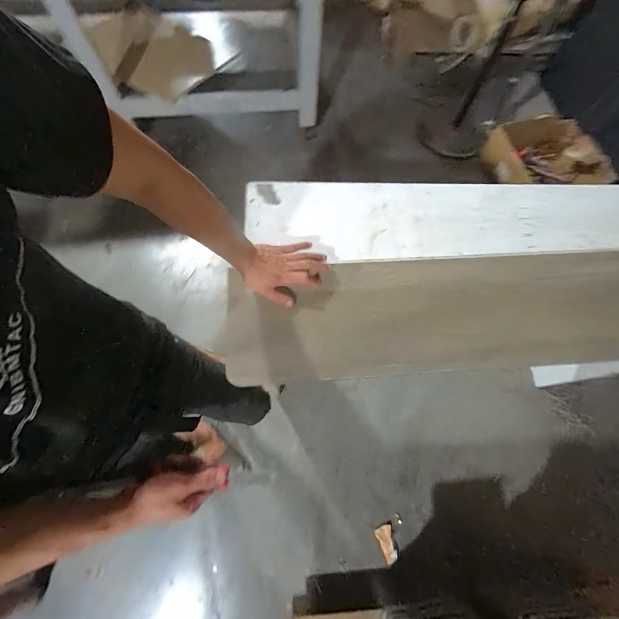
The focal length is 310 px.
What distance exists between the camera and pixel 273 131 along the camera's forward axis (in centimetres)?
177.3

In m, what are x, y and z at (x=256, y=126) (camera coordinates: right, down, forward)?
(-0.300, -1.035, 1.762)

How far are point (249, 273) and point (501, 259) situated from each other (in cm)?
54.1

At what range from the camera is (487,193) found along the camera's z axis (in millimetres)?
744

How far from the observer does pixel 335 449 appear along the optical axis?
1339 mm

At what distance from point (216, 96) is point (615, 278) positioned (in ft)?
5.965

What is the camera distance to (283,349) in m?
0.618

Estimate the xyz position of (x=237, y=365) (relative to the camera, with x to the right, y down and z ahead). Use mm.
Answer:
(-142, 112, 620)

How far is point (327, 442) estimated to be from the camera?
1.353 meters

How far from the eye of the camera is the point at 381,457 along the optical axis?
1.290 metres

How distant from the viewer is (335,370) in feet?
1.955

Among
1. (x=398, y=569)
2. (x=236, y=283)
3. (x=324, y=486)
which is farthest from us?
(x=324, y=486)

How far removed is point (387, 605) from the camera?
101.9cm

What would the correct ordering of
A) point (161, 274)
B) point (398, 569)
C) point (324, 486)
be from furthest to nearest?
point (161, 274) > point (324, 486) > point (398, 569)

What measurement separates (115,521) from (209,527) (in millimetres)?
1109

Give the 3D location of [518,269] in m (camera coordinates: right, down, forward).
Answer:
(0.448, -0.086, 0.667)

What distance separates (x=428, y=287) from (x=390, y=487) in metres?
0.954

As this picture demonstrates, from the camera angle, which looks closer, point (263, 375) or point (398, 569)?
point (263, 375)

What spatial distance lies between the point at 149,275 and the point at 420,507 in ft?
4.892

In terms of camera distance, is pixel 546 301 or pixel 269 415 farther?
pixel 269 415

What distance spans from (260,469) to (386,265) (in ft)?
3.640

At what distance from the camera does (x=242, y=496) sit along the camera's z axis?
51.48 inches

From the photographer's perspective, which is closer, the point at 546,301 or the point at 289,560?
the point at 546,301
